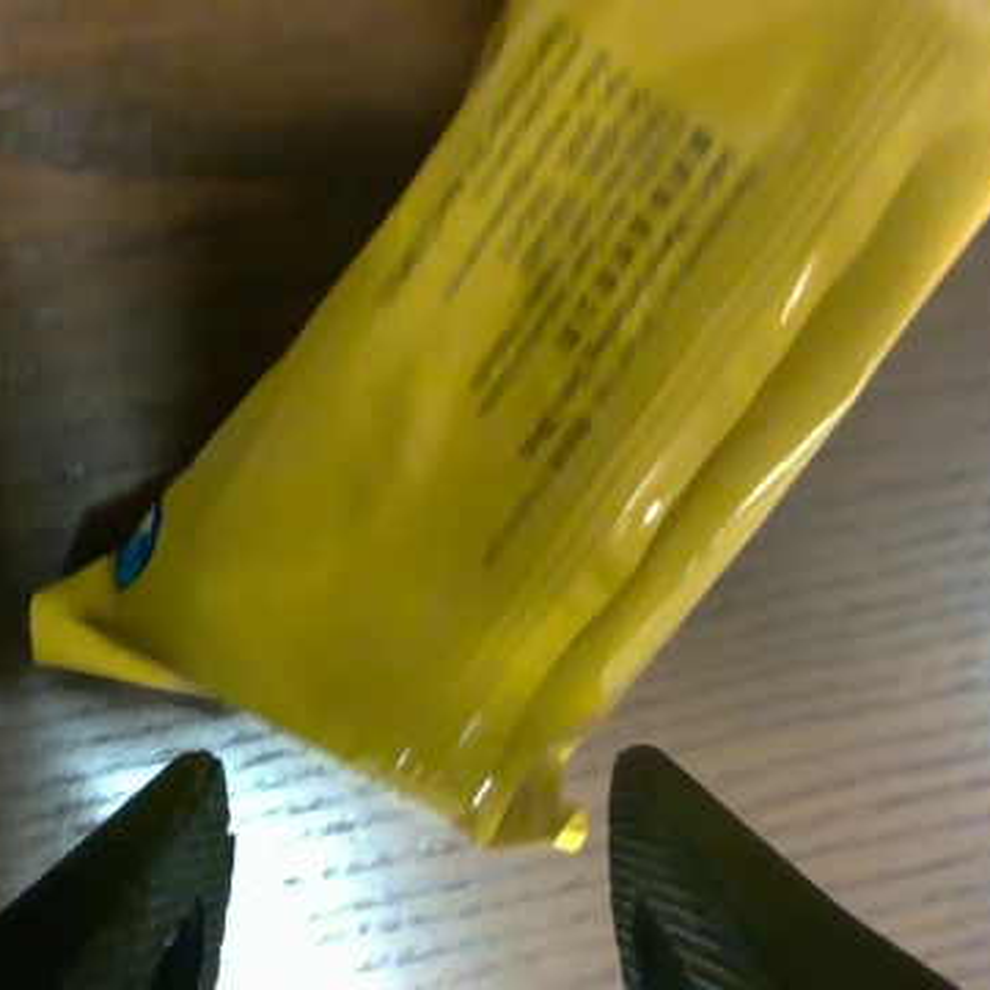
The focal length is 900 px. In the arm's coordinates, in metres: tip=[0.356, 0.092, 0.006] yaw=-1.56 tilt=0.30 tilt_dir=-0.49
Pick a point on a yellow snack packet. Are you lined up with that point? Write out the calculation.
Yellow snack packet: at (455, 521)
Going straight down, the gripper lands at: (384, 741)
Error right in the image: about 0.002 m
Error up in the image: about 0.035 m
Image right, in the arm's axes = (cos(yaw), sin(yaw)) = (cos(-1.56), sin(-1.56)) = (0.011, -1.000)
Image up, in the arm's axes = (-sin(yaw), cos(yaw)) = (1.000, 0.011)
Move = error right * image right + error up * image up = 0.002 * (0.011, -1.000) + 0.035 * (1.000, 0.011) = (0.035, -0.002) m
New position = tip + move = (0.356, 0.092) + (0.035, -0.002) = (0.391, 0.090) m
Length of the move = sqrt(0.035^2 + (-0.002)^2) = 0.035 m
Lined up (within 0.02 m)? 0.035 >= 0.02, so no
